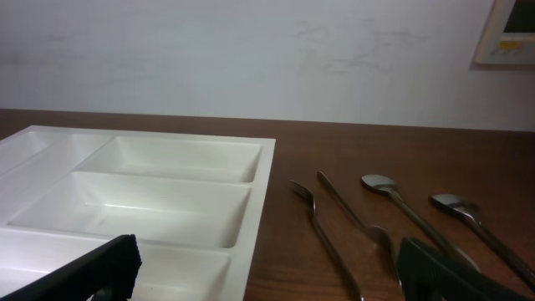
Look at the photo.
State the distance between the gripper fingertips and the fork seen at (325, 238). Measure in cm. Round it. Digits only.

24

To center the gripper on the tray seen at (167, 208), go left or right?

left

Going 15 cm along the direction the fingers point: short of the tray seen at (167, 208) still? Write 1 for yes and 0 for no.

1

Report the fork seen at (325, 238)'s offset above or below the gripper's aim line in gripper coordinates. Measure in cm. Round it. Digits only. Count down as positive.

16

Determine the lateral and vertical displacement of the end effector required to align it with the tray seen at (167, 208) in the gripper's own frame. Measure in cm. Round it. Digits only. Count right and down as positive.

-13, 15

